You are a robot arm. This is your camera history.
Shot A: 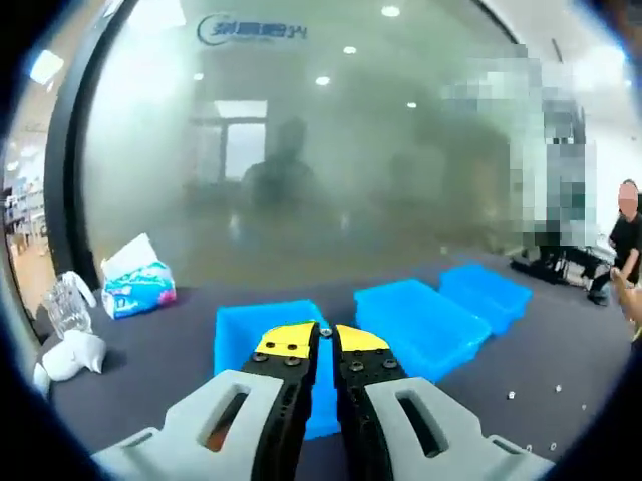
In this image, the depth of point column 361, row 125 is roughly 389mm.
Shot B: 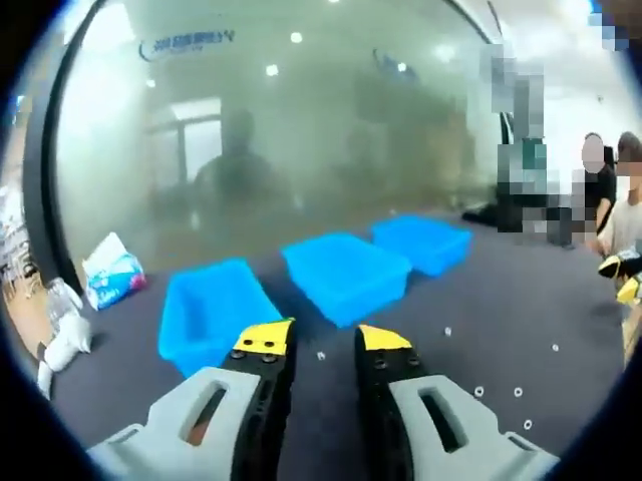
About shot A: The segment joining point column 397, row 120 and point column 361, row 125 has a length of 97mm.
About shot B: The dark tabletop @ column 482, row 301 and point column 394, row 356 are 248mm apart.
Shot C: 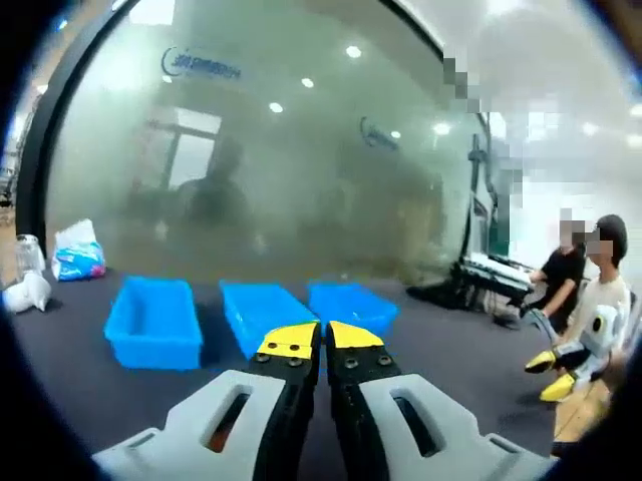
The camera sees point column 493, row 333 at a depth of 379mm.
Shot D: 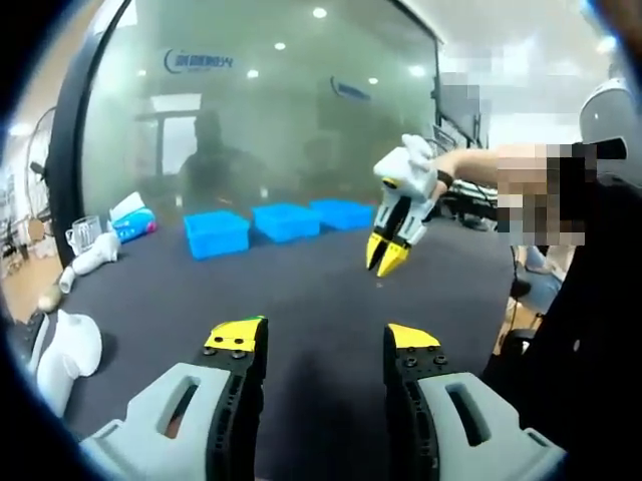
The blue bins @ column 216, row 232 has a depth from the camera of 340mm.
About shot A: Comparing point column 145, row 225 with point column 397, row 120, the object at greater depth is point column 397, row 120.
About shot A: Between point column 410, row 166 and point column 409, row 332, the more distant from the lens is point column 410, row 166.
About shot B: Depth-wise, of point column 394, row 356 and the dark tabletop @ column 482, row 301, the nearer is point column 394, row 356.
